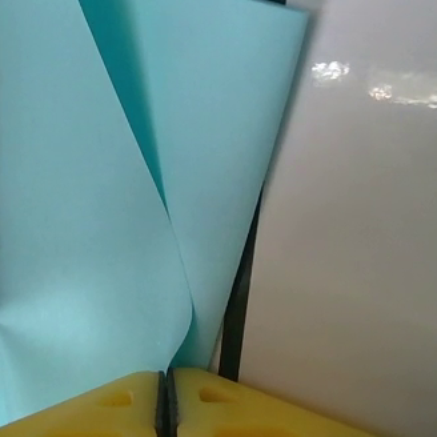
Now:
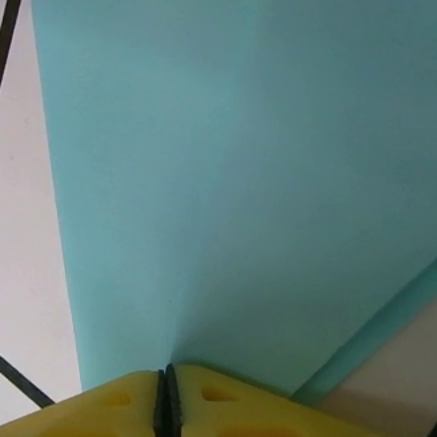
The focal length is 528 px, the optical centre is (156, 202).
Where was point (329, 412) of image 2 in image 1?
on the gripper
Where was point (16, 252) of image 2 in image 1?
out of view
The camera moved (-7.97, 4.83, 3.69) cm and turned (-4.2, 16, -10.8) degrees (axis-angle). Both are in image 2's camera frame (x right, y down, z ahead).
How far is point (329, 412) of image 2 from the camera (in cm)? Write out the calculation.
In image 1: it moves with the camera, so can't triangulate
Depth by eye ≈ 8.1 cm
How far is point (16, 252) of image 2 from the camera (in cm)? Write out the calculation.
In image 1: out of view, so can't triangulate
Depth by eye ≈ 11.2 cm
